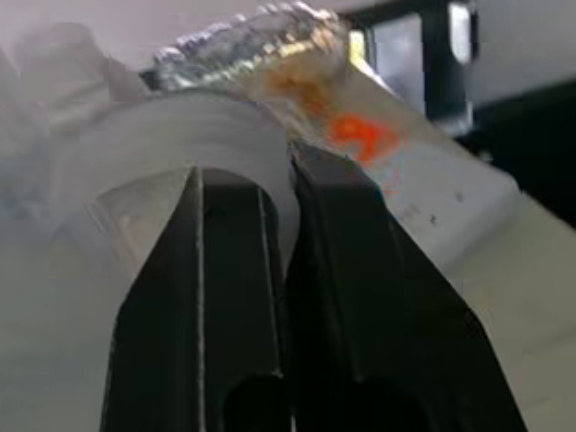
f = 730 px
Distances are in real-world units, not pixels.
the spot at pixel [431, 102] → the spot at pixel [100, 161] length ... 0.881 m
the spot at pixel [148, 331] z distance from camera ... 0.065 m
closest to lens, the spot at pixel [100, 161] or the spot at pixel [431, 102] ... The spot at pixel [100, 161]
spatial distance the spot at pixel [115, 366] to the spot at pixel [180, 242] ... 0.014 m
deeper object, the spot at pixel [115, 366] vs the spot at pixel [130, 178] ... The spot at pixel [130, 178]
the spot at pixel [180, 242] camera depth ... 0.072 m
